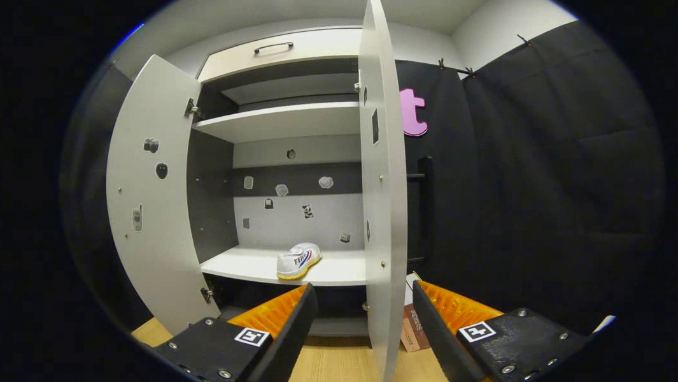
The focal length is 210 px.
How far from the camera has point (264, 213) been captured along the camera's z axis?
0.74 metres

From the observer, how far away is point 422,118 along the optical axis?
0.91 metres

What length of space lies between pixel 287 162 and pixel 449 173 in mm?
747

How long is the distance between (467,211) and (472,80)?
0.97m

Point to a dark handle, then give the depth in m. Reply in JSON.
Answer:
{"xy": [274, 46], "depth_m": 0.438}

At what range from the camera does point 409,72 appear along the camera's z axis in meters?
0.95

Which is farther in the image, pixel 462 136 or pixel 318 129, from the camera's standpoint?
pixel 462 136

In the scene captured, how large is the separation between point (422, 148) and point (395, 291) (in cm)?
87.9

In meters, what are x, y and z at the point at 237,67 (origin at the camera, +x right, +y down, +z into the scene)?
(-0.316, -0.410, 0.445)

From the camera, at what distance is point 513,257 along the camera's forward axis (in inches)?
25.90

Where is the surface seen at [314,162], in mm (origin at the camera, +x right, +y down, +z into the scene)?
(-93, -117, 740)

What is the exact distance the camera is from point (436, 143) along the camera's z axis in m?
0.90

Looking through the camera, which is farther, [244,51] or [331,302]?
[331,302]

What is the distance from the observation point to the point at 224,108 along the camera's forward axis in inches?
24.82

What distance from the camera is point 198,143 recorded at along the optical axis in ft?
1.71

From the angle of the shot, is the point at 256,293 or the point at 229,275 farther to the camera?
the point at 256,293

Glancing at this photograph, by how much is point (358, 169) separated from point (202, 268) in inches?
25.71

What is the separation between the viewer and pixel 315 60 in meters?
0.45
